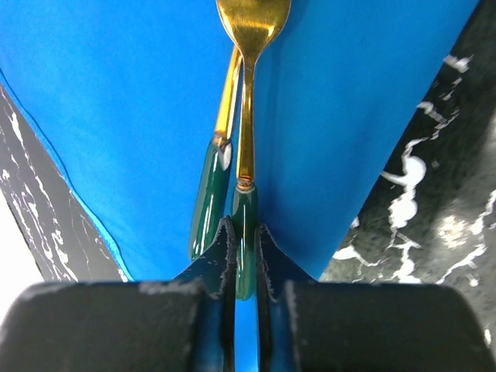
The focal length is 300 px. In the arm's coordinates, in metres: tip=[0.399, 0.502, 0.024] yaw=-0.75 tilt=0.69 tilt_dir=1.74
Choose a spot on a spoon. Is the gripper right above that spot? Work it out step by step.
Spoon: at (212, 190)
Spot straight below the gripper: (252, 224)
Offset right in the image: about -0.013 m
Offset up in the image: about 0.022 m
Image right, in the arm's axes = (cos(yaw), sin(yaw)) = (cos(-0.75), sin(-0.75)) = (0.732, -0.682)
Image up, in the arm's axes = (-sin(yaw), cos(yaw)) = (0.682, 0.732)
Move = offset right * image right + offset up * image up = -0.013 * (0.732, -0.682) + 0.022 * (0.682, 0.732) = (0.005, 0.025) m
New position = tip + move = (0.399, 0.502) + (0.005, 0.025) = (0.404, 0.527) m
Length of the move = sqrt(0.005^2 + 0.025^2) = 0.025 m
Lined up (within 0.02 m)? 0.025 >= 0.02, so no
